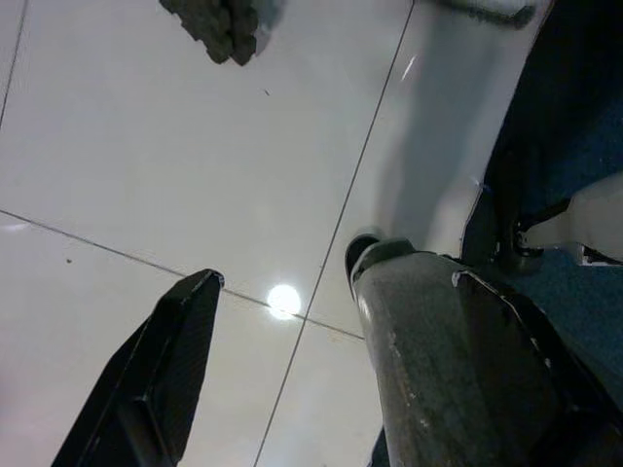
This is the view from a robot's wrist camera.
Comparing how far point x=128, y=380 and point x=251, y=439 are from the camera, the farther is point x=251, y=439.
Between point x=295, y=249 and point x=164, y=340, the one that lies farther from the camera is point x=295, y=249.
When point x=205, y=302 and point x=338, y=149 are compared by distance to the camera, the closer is point x=205, y=302.
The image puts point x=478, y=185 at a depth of 62 cm.
